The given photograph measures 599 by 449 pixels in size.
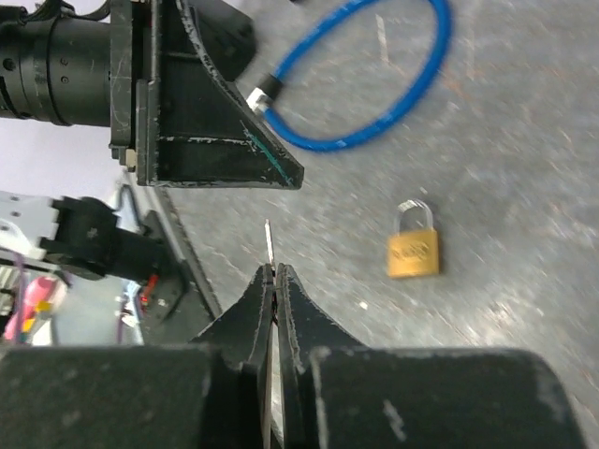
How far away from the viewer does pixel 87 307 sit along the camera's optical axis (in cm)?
68.4

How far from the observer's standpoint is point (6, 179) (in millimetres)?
681

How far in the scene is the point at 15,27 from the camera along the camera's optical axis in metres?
0.192

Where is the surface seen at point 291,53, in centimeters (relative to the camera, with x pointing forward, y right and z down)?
(46.8, -1.0, -19.8)

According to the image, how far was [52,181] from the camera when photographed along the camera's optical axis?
724 mm

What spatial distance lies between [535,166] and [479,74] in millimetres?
90

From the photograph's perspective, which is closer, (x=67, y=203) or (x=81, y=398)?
(x=81, y=398)

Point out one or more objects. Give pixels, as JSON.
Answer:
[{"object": "silvery key", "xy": [268, 245]}]

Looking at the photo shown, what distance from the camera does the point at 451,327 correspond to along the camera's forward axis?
0.259 meters

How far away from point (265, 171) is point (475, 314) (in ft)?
0.509

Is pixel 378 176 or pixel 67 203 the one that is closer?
pixel 378 176

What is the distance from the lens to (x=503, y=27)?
0.993 ft

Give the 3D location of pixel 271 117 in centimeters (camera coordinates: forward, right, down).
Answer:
(46.4, -3.2, -12.3)

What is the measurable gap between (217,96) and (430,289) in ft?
0.606

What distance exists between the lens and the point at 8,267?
2.440 ft

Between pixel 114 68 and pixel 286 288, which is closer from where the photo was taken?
pixel 286 288

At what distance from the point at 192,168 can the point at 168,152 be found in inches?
0.56

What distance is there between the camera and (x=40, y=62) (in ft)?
0.628
